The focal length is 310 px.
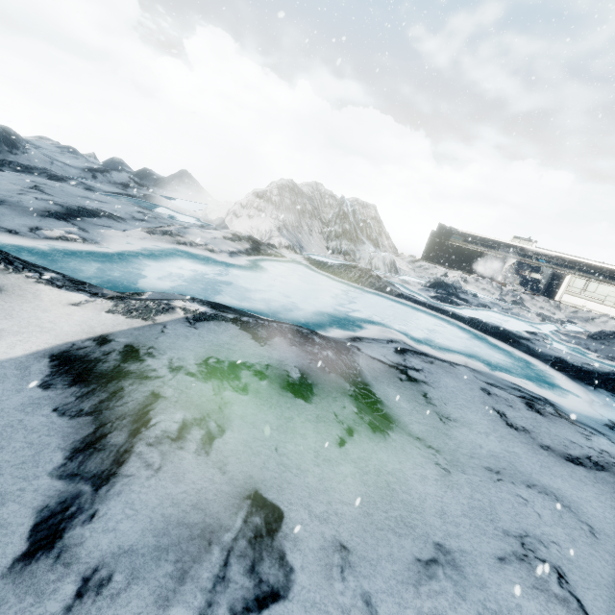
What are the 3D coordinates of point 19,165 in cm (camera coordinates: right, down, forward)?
(-2281, -1124, 2438)

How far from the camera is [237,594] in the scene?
7.30 feet

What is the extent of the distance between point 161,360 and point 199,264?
9393 mm

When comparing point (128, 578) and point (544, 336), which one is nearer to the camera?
point (128, 578)

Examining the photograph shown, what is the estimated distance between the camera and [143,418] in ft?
11.1

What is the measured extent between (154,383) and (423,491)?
3.62 metres

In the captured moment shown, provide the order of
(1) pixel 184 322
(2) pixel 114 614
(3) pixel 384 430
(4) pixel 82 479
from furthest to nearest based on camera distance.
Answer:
1. (1) pixel 184 322
2. (3) pixel 384 430
3. (4) pixel 82 479
4. (2) pixel 114 614

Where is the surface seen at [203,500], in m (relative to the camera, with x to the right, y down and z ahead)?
(-0.94, 1.73, 2.76)

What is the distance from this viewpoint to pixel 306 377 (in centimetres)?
505

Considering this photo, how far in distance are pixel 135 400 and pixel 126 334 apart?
152 cm

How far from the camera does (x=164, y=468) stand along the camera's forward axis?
9.74 feet

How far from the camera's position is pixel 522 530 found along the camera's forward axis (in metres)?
3.62

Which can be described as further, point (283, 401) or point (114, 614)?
point (283, 401)

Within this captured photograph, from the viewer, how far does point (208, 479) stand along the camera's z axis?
2975mm

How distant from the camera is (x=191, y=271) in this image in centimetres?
1209

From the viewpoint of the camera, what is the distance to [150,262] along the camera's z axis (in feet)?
38.0

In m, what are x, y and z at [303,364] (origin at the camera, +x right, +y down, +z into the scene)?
(-0.07, 0.99, 5.30)

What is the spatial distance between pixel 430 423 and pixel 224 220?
22.9 meters

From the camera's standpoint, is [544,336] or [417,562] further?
[544,336]

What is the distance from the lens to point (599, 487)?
4949 millimetres

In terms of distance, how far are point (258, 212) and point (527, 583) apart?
23655 millimetres

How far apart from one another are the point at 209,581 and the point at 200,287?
30.4ft

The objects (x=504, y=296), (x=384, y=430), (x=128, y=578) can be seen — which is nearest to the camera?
(x=128, y=578)
